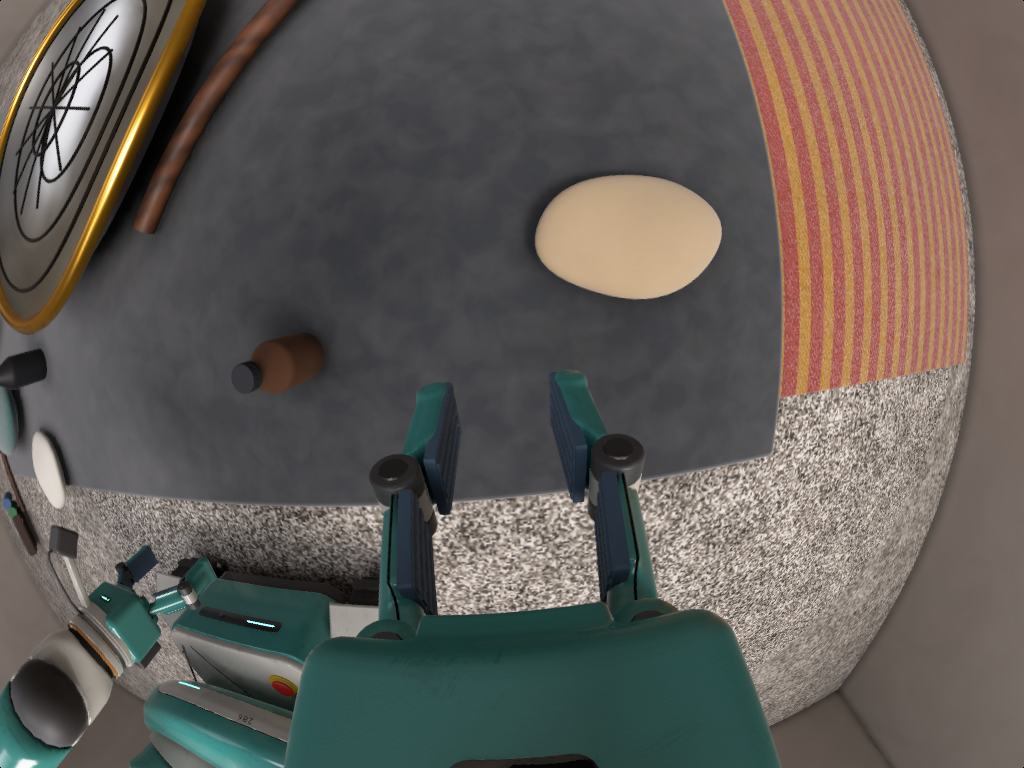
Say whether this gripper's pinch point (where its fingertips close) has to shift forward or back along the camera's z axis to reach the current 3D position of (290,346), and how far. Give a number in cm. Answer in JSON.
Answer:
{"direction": "forward", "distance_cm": 20.7}

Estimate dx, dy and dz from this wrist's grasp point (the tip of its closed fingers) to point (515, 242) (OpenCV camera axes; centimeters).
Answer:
(0.6, -16.6, 25.7)

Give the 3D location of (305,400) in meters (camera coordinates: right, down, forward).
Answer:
(-0.253, 0.020, 0.425)

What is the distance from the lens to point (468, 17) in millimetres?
319

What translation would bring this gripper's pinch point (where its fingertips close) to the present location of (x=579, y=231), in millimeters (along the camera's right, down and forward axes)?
(68, -163, 214)

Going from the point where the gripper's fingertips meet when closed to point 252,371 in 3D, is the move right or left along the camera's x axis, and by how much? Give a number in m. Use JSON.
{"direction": "left", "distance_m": 0.227}

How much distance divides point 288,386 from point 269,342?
4.8cm

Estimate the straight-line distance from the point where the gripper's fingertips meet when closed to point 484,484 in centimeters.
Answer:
34.0

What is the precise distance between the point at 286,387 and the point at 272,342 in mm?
47

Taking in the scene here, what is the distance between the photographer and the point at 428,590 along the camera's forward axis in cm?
8.2

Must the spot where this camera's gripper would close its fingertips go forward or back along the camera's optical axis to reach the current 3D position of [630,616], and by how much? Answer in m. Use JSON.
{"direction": "back", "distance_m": 0.076}

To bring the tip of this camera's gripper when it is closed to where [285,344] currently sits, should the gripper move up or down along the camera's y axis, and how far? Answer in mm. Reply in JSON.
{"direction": "up", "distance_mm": 54}

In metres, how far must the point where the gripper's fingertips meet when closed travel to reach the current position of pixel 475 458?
0.323

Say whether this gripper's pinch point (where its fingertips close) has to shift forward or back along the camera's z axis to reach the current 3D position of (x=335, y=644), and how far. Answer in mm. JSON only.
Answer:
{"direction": "back", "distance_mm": 89}

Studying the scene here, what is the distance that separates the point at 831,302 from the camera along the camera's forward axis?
1.499 feet

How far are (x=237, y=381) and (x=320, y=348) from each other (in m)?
0.124

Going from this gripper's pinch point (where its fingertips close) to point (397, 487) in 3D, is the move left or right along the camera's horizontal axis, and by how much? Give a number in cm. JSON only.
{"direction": "left", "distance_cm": 2.7}

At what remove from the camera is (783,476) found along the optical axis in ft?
1.748

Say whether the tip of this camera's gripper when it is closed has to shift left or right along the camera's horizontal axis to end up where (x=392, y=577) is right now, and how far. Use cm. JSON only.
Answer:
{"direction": "left", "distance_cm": 2.3}

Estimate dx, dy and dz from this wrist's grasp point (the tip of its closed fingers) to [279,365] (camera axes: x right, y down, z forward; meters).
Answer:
(-0.220, -0.033, 0.187)
